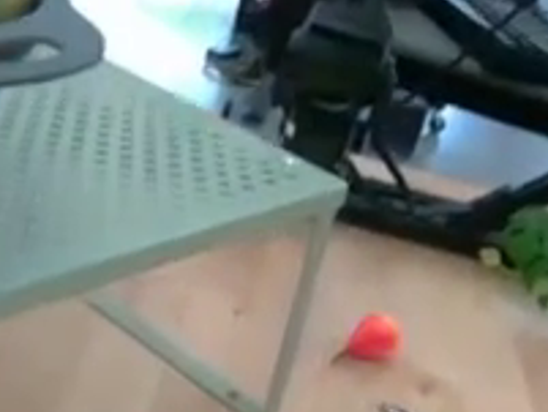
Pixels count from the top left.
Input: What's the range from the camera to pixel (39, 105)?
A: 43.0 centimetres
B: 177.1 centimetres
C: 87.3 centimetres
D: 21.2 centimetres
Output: A
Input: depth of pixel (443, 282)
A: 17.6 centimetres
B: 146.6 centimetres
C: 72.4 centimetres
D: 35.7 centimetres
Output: C
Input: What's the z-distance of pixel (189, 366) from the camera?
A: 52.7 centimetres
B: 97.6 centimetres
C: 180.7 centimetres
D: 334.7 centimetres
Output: A
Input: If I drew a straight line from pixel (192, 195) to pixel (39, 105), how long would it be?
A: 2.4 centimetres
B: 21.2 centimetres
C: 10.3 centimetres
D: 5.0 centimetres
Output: C
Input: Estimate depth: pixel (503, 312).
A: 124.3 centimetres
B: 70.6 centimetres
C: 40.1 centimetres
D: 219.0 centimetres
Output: B
